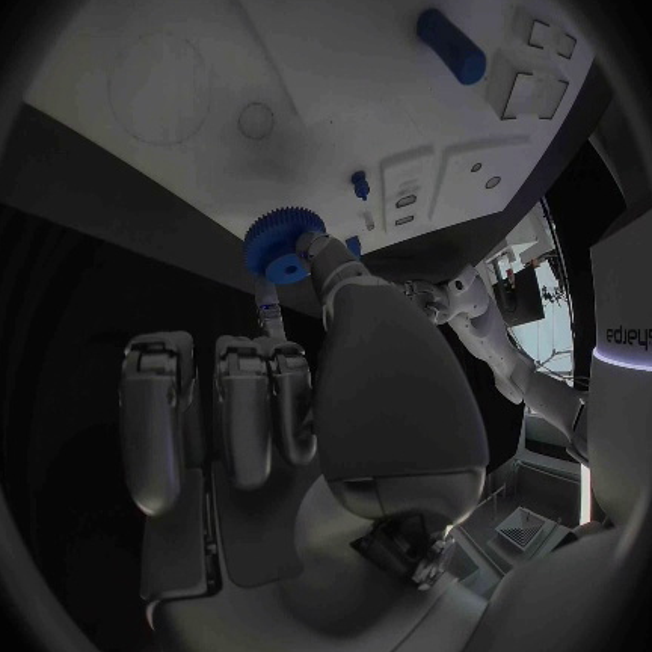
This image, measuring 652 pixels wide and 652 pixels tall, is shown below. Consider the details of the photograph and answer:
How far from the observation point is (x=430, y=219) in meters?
0.25

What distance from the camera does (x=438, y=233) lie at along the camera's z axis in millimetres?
307

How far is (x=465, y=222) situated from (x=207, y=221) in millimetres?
379

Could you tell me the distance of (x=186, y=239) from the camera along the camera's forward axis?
0.597 ft

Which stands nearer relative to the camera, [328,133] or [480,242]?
[328,133]

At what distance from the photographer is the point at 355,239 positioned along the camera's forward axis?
26.6 centimetres

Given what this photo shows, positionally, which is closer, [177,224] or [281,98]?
[281,98]

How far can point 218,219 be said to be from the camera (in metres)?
0.17

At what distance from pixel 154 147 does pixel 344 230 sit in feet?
0.70

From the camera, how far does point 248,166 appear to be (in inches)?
5.05

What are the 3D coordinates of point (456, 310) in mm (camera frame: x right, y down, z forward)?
(263, -23, 361)

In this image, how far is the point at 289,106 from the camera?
0.10m

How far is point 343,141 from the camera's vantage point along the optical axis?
5.05 inches

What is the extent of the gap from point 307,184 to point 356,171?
0.05 m

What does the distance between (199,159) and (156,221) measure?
83mm

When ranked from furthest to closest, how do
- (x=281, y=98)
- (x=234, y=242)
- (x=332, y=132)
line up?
(x=234, y=242) → (x=332, y=132) → (x=281, y=98)

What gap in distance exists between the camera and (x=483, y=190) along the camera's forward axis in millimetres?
192

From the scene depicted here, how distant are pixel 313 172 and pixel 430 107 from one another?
0.10 m

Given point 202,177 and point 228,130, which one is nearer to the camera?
point 228,130

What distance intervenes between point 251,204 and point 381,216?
0.15m

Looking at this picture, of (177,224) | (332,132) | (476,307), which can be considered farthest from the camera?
(476,307)

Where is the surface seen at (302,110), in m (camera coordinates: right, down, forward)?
(-0.013, -0.106, 0.097)

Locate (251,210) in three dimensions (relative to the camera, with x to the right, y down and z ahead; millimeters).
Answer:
(-71, -89, 174)
